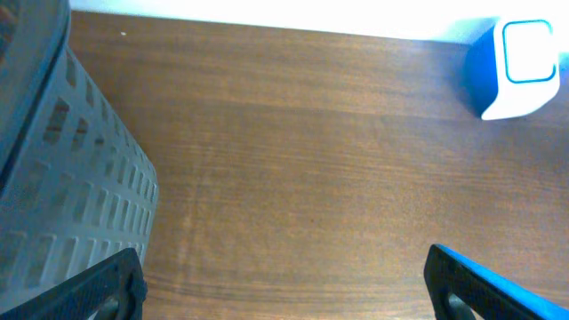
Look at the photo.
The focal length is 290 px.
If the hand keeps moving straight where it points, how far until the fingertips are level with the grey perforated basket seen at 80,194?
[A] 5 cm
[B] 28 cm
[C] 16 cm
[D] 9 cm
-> D
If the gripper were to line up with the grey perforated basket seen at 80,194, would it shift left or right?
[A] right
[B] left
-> B
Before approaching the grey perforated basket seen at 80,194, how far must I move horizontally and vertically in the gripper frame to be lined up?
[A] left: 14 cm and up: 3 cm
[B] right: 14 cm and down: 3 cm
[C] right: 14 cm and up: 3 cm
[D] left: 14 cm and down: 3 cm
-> D
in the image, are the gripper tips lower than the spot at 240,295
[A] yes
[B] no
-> B
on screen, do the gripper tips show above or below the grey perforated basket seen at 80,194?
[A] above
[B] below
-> B
